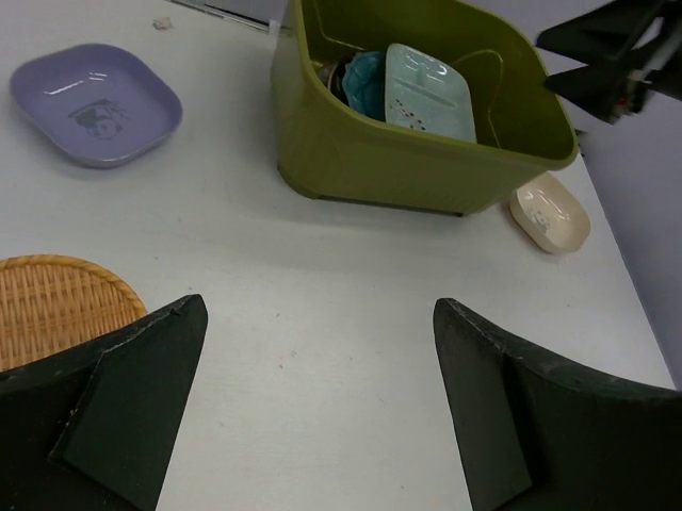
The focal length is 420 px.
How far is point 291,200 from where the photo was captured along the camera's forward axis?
0.524 m

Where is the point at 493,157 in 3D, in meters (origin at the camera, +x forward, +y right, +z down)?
(0.457, 0.176, -0.112)

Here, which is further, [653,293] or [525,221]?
[653,293]

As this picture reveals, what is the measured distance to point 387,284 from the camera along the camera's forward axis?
529 mm

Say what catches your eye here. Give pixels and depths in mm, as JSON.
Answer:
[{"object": "orange woven plate", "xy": [53, 303], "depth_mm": 360}]

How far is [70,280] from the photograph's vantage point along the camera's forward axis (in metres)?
0.369

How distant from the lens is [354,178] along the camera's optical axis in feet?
1.598

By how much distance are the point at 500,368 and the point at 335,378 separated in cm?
37.4

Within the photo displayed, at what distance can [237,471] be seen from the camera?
1.226ft

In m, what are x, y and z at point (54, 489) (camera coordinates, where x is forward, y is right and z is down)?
(0.074, -0.049, 0.041)

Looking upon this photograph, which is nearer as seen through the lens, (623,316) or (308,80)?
(308,80)

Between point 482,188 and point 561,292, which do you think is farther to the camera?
point 561,292

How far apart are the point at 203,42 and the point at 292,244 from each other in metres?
0.327

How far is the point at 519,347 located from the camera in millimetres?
95

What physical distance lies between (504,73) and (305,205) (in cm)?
38.7

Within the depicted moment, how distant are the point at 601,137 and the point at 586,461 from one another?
1.053 meters

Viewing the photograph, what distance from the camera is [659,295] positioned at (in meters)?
0.755

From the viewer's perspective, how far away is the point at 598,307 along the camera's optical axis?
676 millimetres
